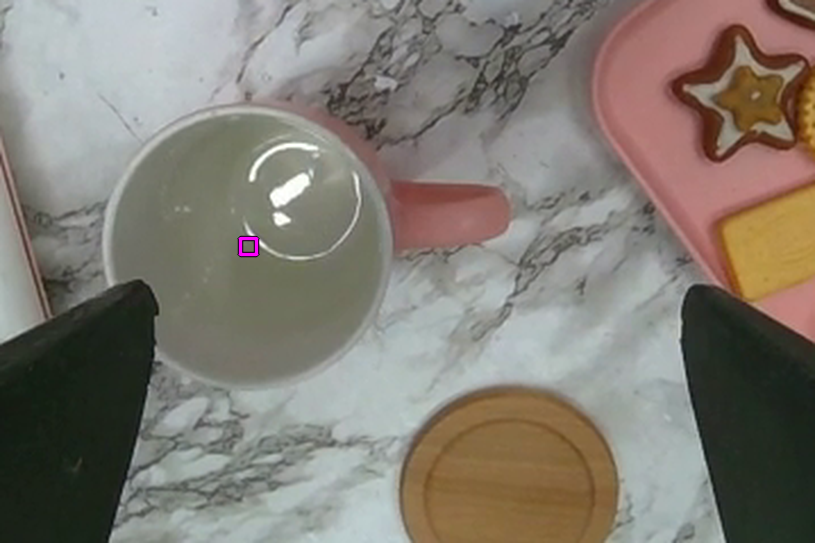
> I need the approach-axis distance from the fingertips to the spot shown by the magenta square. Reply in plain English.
Approximately 11.9 centimetres.
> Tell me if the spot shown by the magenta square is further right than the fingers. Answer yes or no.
No.
